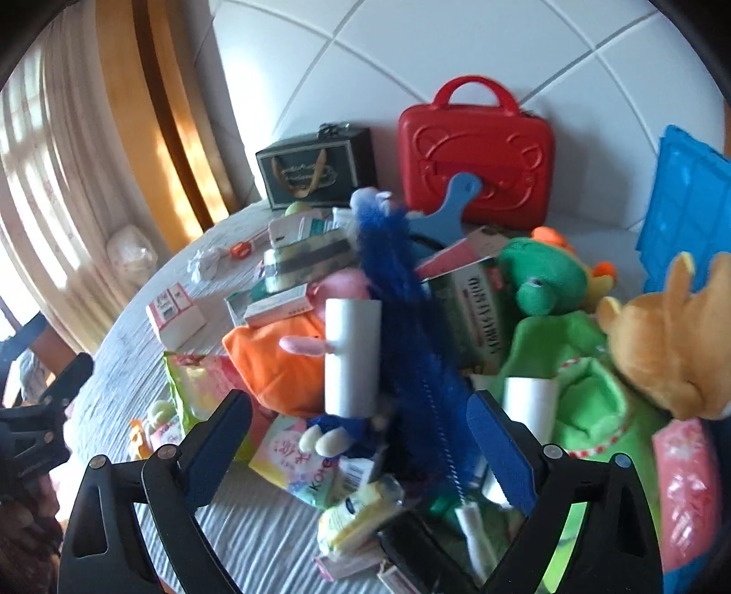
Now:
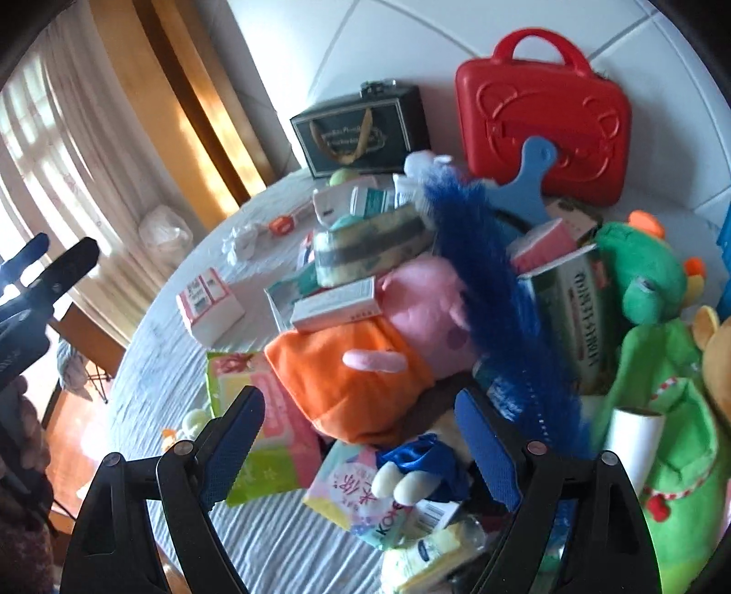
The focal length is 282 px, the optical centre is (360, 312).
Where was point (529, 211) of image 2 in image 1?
[448, 235]
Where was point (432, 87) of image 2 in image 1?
[383, 129]
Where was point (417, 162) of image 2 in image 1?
[361, 198]
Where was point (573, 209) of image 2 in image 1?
[495, 234]
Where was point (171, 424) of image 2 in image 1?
[137, 416]
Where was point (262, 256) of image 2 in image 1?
[223, 276]
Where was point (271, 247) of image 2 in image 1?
[231, 269]
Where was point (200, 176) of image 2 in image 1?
[170, 200]
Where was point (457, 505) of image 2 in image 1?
[372, 463]
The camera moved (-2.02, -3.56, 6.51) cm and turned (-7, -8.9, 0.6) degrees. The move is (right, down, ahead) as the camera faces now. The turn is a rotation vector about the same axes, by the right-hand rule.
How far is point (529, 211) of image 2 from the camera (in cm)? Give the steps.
Match in image 1: (448, 235)
Lens distortion: too large to triangulate
Estimated depth ≈ 26.9 cm
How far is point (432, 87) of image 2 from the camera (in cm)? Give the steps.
Match in image 1: (383, 129)
Lens distortion: too large to triangulate
Estimated depth ≈ 44.0 cm
